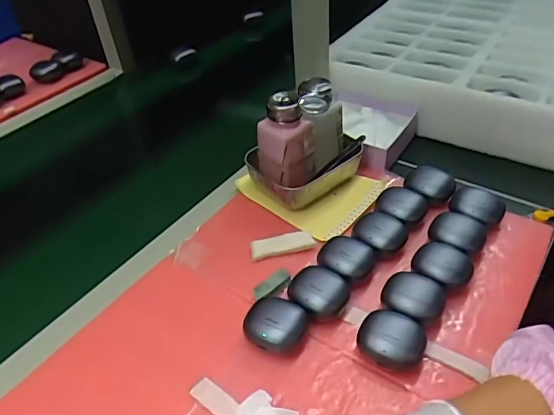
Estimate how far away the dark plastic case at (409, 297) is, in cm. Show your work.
Edge pixels: (385, 284), (443, 308)
Actual size ≈ 6.1 cm
Size in the image = √((443 - 385)² + (308 - 284)²) = 63 px
Focal length ≈ 470 px
Depth = focal length · actual size / size in the image = 470 · 6.1 / 63 = 45.5 cm
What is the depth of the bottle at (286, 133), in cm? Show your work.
Edge pixels: (284, 91), (287, 187)
Actual size ≈ 11.1 cm
Size in the image = √((287 - 284)² + (187 - 91)²) = 96 px
Depth = focal length · actual size / size in the image = 470 · 11.1 / 96 = 54.3 cm
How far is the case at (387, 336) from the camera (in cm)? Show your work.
Edge pixels: (356, 339), (426, 339)
Actual size ≈ 6.2 cm
Size in the image = 426 - 356 = 70 px
Depth = focal length · actual size / size in the image = 470 · 6.2 / 70 = 41.6 cm
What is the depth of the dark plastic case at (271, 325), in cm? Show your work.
Edge pixels: (247, 312), (303, 337)
Actual size ≈ 5.7 cm
Size in the image = √((303 - 247)² + (337 - 312)²) = 61 px
Depth = focal length · actual size / size in the image = 470 · 5.7 / 61 = 43.9 cm
